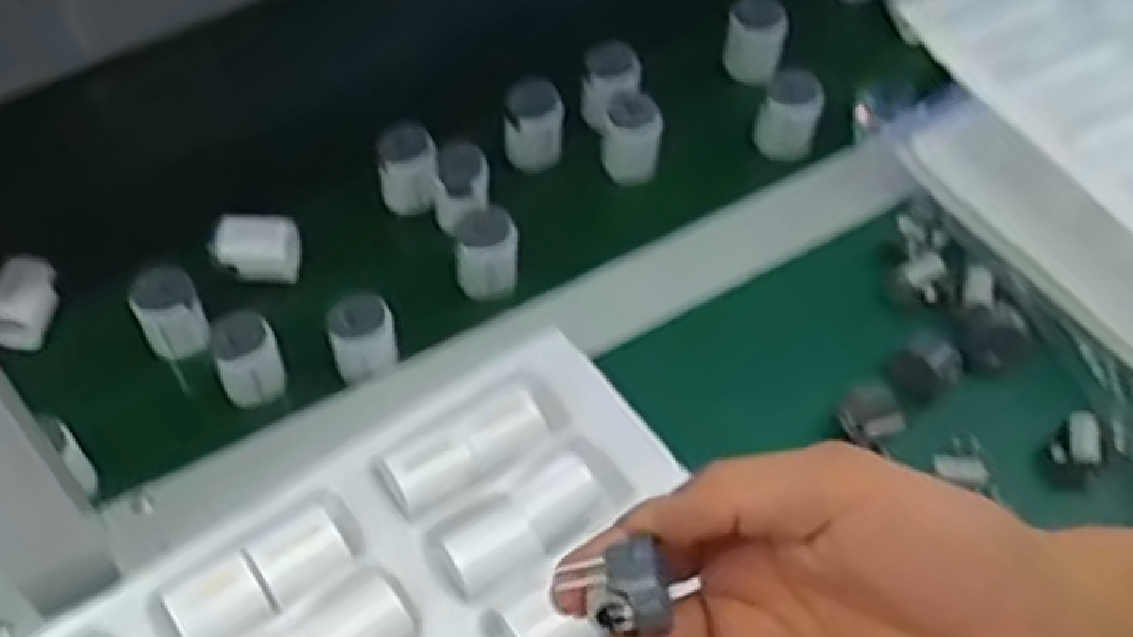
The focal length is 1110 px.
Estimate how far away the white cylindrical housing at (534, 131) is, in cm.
61.4
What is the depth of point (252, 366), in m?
0.523
